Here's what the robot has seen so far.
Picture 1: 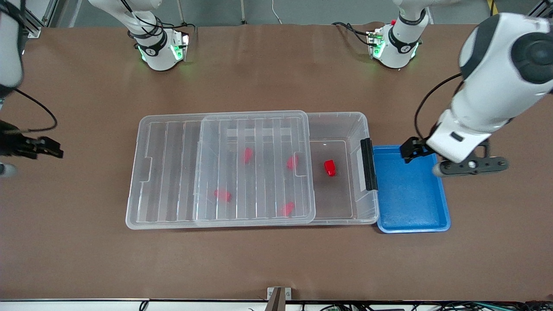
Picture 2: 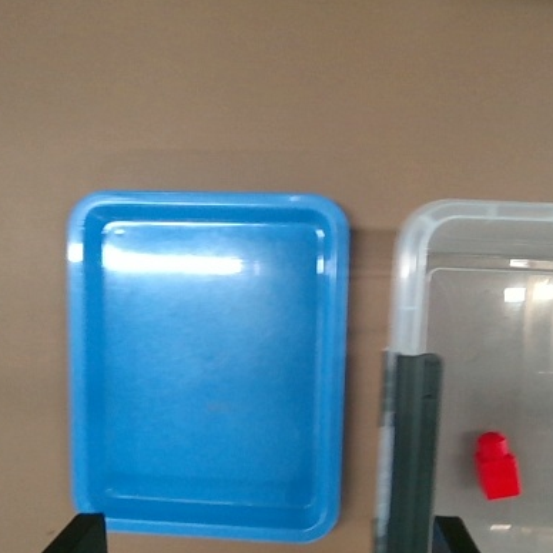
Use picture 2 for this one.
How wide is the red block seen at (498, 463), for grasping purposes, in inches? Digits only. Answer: 1.5
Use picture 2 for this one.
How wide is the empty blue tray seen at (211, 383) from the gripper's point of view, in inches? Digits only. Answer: 10.5
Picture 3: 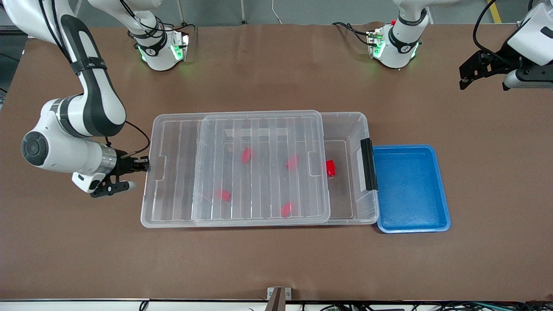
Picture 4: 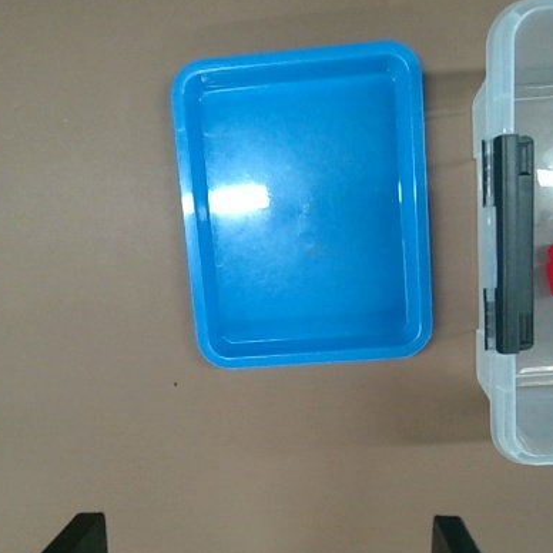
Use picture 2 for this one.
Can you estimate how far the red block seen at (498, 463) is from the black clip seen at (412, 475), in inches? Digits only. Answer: 6.7
